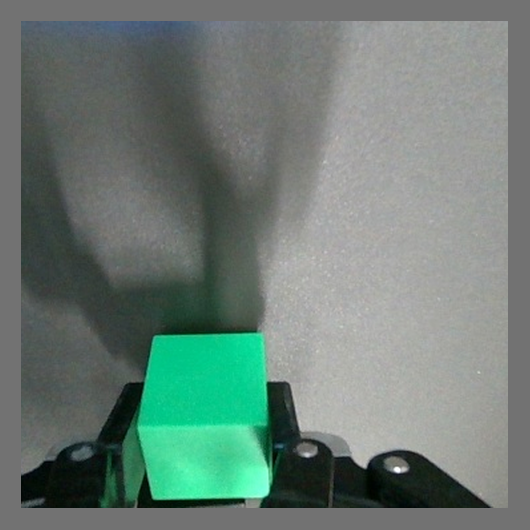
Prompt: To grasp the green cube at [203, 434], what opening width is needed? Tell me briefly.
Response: roughly 34mm

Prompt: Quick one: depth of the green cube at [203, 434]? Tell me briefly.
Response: Around 131mm.

